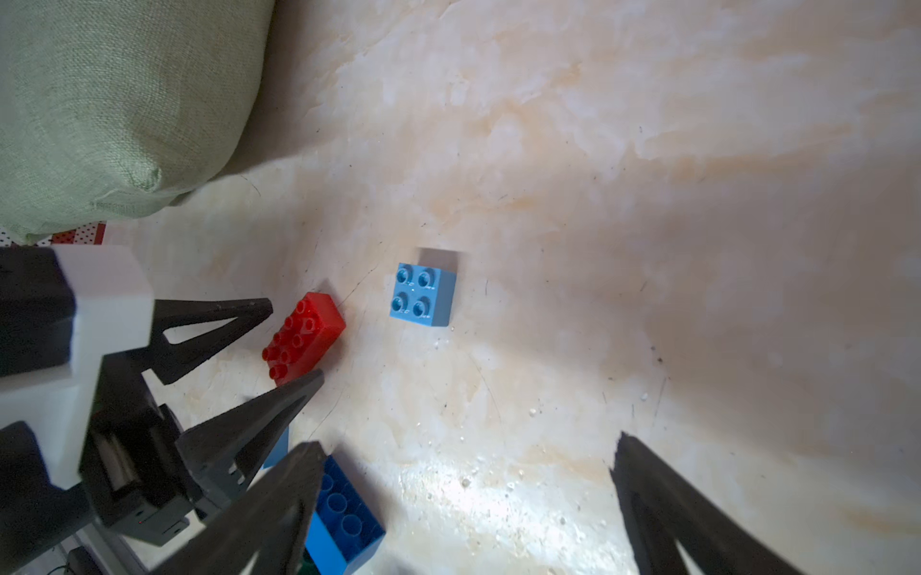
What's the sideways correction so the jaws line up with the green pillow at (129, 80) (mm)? left by 208 millimeters
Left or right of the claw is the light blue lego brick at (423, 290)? left
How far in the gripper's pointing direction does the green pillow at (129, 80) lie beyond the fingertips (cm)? 16.4 centimeters
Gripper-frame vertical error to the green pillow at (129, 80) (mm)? up by 103 millimeters
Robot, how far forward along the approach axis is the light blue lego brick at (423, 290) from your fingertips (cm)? 10.8 centimeters
